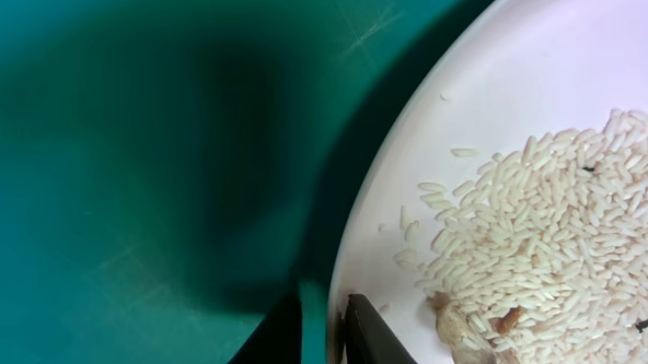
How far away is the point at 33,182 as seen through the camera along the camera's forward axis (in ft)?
0.257

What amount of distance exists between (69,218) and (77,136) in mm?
20

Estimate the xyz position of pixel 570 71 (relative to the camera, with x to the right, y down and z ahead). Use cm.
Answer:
(5.3, -2.4, 7.5)

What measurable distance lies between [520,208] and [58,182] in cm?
10.5

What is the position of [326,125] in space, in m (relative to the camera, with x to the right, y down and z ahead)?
(0.001, -0.013, 0.081)

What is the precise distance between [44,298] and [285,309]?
0.195ft

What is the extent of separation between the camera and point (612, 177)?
0.079m

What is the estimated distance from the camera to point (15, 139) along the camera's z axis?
76mm

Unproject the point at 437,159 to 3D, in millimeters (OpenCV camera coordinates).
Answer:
(25, -5, 78)

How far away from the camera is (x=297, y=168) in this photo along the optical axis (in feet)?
0.279

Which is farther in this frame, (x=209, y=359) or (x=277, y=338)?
(x=209, y=359)

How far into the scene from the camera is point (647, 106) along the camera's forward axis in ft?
0.255

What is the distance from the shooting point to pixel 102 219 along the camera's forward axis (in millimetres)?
82

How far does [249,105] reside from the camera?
81 millimetres

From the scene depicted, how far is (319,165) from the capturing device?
84 millimetres

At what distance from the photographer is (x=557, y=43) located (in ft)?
0.242

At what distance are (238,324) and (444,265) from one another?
5.5 cm

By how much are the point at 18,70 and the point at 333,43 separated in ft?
0.220

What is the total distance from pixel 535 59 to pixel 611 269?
0.175 ft
